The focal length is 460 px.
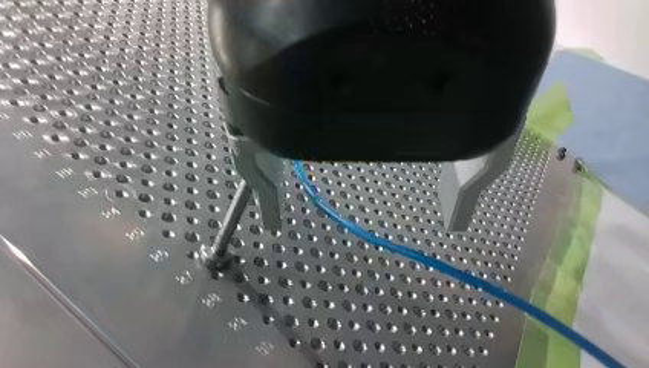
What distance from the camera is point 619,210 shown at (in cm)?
66.4

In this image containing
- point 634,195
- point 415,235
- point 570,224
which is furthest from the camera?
point 634,195

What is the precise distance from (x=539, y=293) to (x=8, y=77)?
44.6 cm

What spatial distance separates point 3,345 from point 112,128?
0.173 meters

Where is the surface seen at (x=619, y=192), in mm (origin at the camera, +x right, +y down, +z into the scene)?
(454, -9, 732)

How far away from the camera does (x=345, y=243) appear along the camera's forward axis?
1.144ft

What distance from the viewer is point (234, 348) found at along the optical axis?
0.242 metres

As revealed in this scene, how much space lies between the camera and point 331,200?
1.240ft

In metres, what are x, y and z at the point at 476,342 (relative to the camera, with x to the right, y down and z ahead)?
(0.102, 0.100, 0.325)

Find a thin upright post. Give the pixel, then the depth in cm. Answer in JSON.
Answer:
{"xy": [230, 226], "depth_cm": 26.2}

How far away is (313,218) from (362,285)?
64 mm

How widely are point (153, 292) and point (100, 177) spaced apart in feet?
0.304

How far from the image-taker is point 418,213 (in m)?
0.418

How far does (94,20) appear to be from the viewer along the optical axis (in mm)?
424

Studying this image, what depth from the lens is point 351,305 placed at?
302 mm

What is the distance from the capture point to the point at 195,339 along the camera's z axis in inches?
9.29

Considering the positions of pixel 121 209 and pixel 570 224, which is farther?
pixel 570 224

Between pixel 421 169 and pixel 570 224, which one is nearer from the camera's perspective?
pixel 421 169
